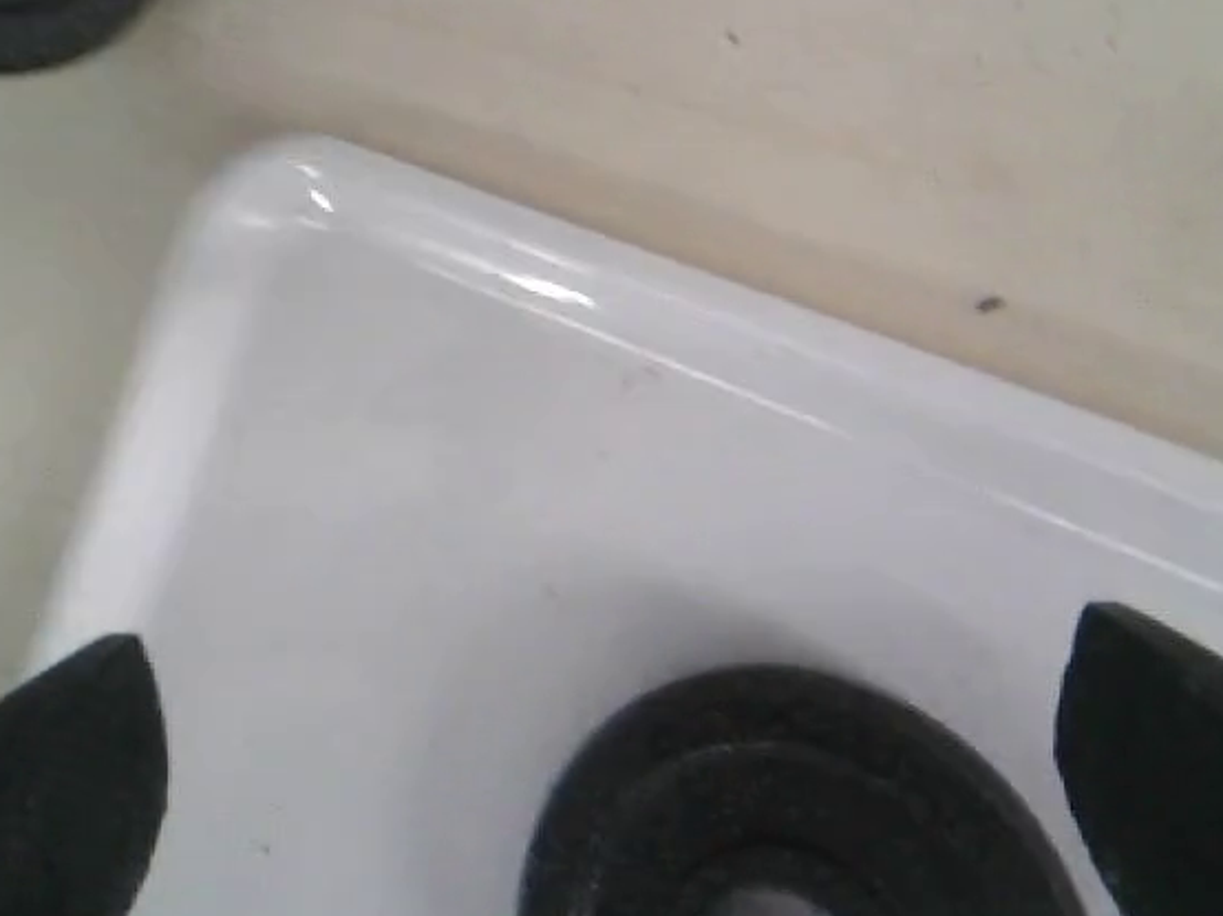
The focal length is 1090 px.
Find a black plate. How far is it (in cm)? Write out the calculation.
Pixel: (804, 859)
Edge pixels: (541, 823), (1034, 823)
Span in pixels = 1034 - 541 = 493 px
True span ≈ 7.8 cm
Distance = focal length * true span / span in pixels = 1090 * 7.8 / 493 = 17.2 cm
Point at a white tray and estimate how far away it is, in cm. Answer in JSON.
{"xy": [409, 495], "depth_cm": 21.6}
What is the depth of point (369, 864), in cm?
21.1
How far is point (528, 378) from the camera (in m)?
0.210
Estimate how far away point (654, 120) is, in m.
0.207
